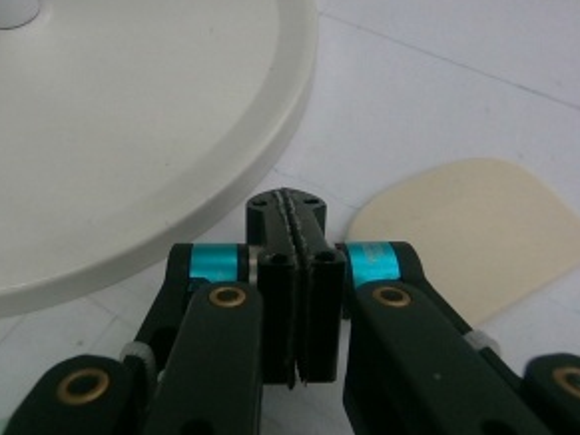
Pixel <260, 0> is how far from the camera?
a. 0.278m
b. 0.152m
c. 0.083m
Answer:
b
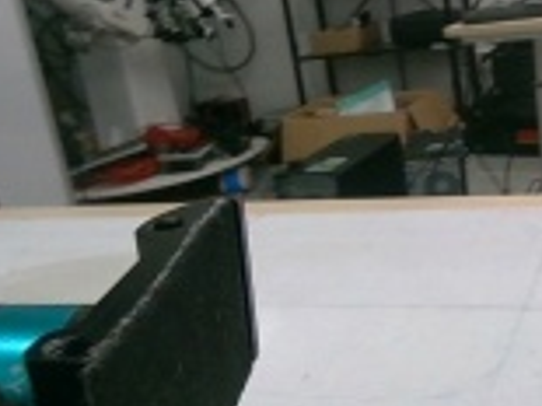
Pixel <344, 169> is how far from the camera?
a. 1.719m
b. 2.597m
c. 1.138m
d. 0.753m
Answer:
a
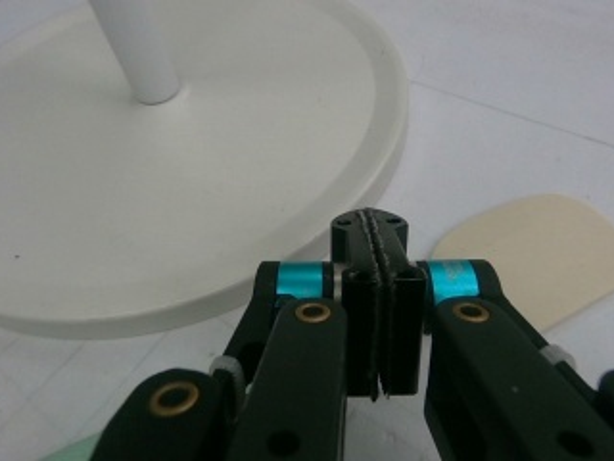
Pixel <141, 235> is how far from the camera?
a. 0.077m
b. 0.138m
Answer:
b
